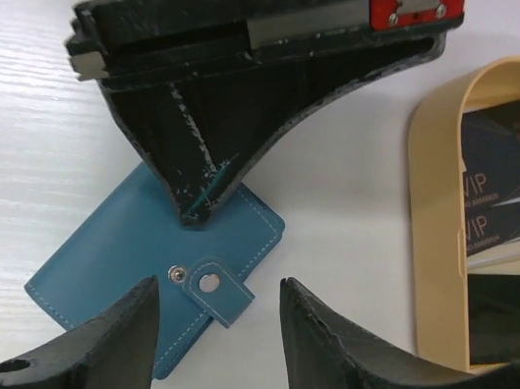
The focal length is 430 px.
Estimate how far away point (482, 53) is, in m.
0.253
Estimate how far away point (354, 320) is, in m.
0.242
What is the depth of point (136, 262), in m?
0.195
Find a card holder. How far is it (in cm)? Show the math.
Pixel: (131, 245)
Edges: (100, 205), (228, 326)
Size in pixels = sqrt((228 - 100)^2 + (326 - 205)^2) = 176 px
Actual size: about 8.2 cm
Distance = focal length * actual size / size in pixels = 430 * 8.2 / 176 = 20.0 cm
